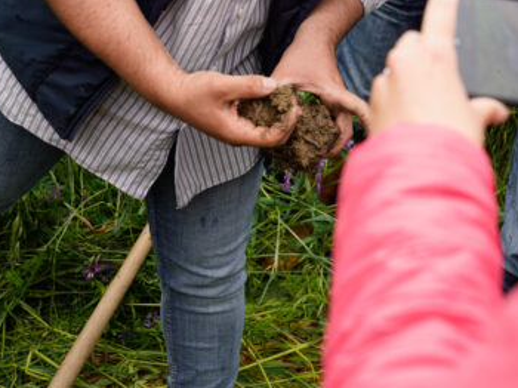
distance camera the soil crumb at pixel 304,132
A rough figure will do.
About 1.18 m.
